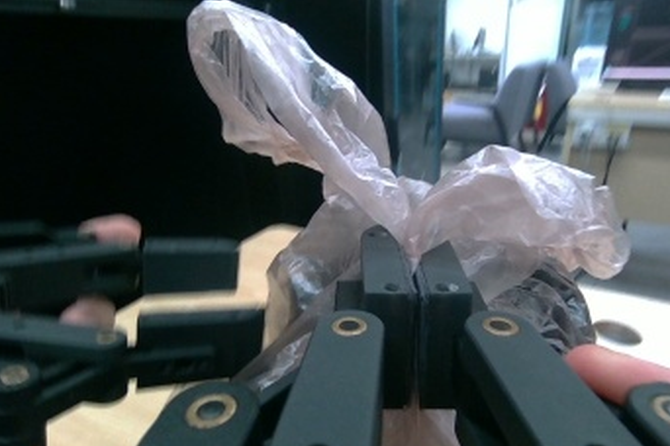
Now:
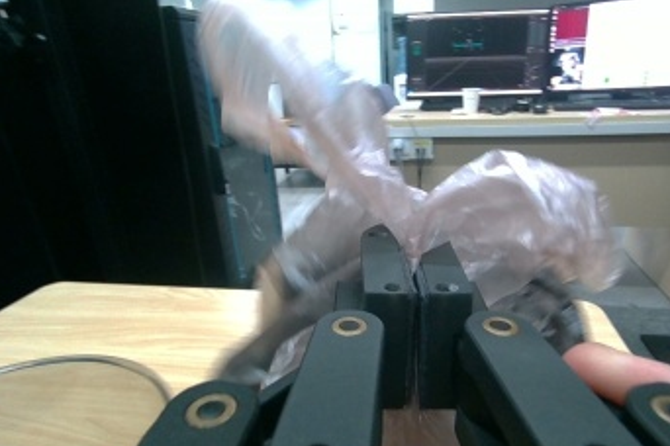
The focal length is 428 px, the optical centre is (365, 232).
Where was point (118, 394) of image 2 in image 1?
hidden
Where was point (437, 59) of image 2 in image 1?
[652, 29]
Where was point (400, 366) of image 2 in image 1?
on the gripper
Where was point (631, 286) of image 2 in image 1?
out of view
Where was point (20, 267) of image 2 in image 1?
[225, 207]
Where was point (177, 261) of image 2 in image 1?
hidden
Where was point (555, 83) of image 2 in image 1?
out of view
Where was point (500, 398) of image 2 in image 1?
on the gripper
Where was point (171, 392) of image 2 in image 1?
hidden
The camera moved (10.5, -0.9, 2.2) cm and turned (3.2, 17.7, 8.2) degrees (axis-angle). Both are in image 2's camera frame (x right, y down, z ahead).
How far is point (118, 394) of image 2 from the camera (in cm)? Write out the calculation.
Match in image 1: hidden, so can't triangulate
Estimated depth ~ 42.5 cm
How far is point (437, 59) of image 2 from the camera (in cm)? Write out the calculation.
Match in image 1: (652, 29)
Lens distortion: small
Without the rotation = (652, 29) rotated by (-3.2, -17.7, -8.2) degrees = (461, 57)
Disparity in x = 461 - 437 = 24 px
Pixels from centre = 461 - 365 = 96 px
Depth = (focal length * move right - pixels from centre * move ahead) / disparity = (428 * 10.5 - 96 * 2.2) / 24 = (4494 - 211.2) / 24 = 4282.8 / 24 = 178.5 cm
